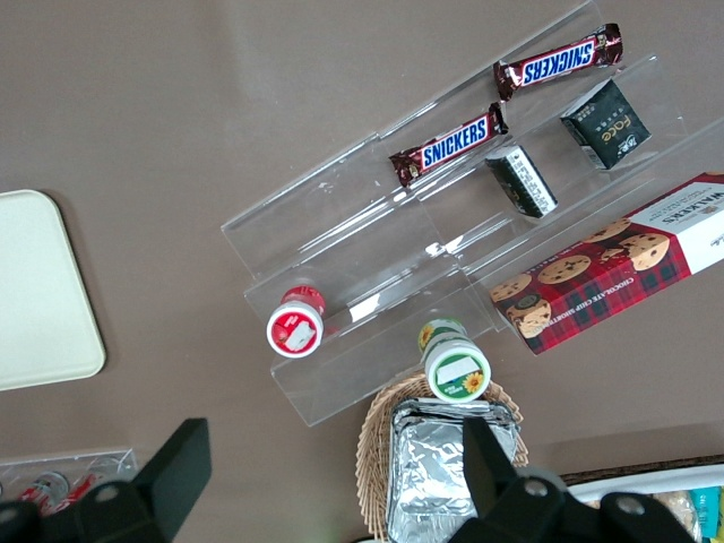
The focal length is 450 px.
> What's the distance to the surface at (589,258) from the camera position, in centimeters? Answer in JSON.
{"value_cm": 42.7}
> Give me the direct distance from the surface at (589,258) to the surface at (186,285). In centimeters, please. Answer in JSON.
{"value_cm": 47.8}
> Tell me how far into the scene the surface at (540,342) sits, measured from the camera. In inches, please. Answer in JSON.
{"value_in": 15.7}
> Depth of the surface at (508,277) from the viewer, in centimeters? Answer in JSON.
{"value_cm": 57.5}
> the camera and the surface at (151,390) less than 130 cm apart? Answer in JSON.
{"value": true}
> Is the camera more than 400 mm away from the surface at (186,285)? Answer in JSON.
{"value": true}
